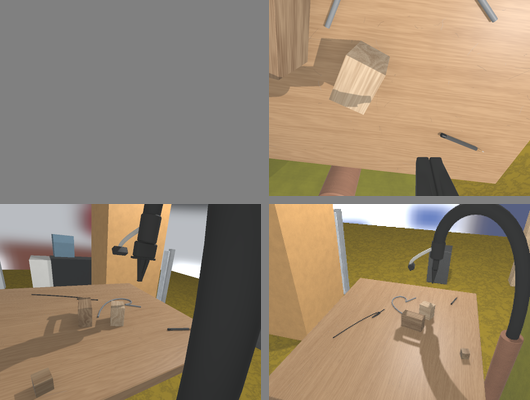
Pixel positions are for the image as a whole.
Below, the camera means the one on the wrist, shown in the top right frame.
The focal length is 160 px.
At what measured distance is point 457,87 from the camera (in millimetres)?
242

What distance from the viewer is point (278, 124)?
288 millimetres

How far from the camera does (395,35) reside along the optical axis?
0.204m

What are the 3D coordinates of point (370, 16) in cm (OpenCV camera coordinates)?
(-3.6, -10.1, 19.3)

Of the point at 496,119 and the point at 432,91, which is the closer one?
the point at 432,91

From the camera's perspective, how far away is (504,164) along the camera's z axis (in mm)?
332

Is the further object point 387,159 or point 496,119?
point 387,159

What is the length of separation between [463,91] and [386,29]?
145mm

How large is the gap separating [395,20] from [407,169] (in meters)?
0.296

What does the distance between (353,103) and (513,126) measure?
27.1 cm

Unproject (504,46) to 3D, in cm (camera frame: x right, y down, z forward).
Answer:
(13.7, -6.6, 21.1)

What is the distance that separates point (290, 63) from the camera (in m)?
0.183

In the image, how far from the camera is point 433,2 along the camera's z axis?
18.5cm

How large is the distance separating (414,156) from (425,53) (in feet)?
0.698

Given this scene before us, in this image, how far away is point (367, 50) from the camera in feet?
0.626

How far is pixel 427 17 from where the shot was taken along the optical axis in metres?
0.193

